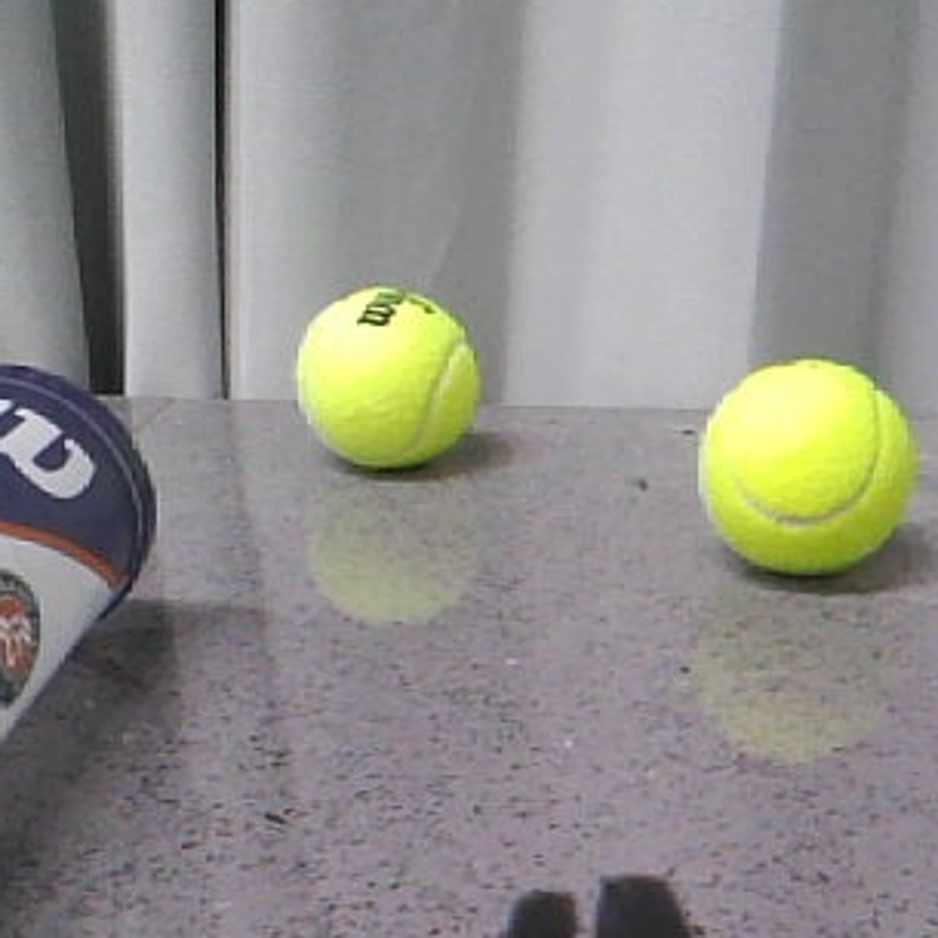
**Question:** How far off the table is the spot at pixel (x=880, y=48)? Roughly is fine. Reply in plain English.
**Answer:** Relative to the table, the height of the spot at pixel (x=880, y=48) is 15 cm.

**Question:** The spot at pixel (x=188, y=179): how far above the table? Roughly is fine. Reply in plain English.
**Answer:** The spot at pixel (x=188, y=179) is 9 cm above the table.

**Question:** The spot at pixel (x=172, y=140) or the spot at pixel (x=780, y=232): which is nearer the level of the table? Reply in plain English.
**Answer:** Of the spot at pixel (x=172, y=140) and the spot at pixel (x=780, y=232), the spot at pixel (x=780, y=232) is lower.

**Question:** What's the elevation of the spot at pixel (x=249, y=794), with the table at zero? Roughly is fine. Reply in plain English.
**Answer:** The spot at pixel (x=249, y=794) is 0 cm above the table.

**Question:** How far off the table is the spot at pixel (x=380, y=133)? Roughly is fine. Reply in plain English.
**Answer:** Relative to the table, the height of the spot at pixel (x=380, y=133) is 11 cm.

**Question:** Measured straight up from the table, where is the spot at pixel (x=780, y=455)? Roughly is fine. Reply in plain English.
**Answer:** Relative to the table, the height of the spot at pixel (x=780, y=455) is 4 cm.

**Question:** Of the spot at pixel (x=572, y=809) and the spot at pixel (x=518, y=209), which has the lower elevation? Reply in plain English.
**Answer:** The one that's lower is the spot at pixel (x=572, y=809).

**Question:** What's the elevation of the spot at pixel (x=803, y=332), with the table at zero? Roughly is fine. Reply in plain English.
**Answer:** Relative to the table, the height of the spot at pixel (x=803, y=332) is 3 cm.

